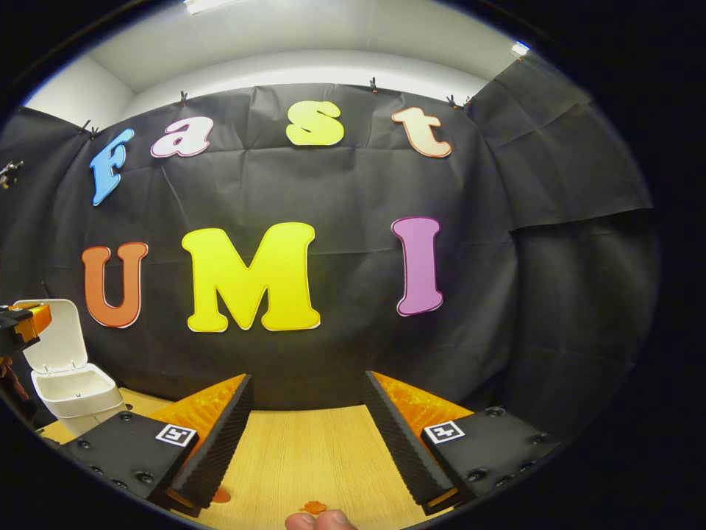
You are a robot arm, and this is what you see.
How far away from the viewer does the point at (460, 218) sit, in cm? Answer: 71.6 cm
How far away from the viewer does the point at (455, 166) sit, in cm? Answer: 74.8 cm
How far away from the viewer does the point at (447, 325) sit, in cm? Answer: 68.8 cm
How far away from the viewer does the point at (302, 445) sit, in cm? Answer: 43.9 cm
